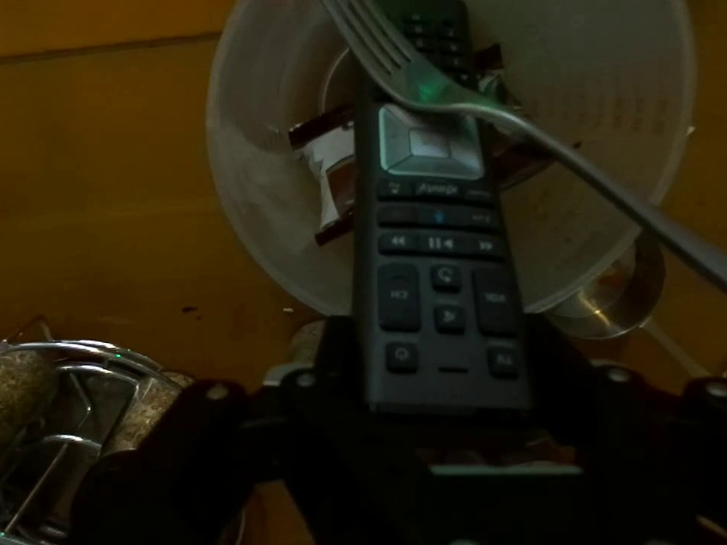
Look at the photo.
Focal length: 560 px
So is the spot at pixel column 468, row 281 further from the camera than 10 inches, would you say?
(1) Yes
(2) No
2
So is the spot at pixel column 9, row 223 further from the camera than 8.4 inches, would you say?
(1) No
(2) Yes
2
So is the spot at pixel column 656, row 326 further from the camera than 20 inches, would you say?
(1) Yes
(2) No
2
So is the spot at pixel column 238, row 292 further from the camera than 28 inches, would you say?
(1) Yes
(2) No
2
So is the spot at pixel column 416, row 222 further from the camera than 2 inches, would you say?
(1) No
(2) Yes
2
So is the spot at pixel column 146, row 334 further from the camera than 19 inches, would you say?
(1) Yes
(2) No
2
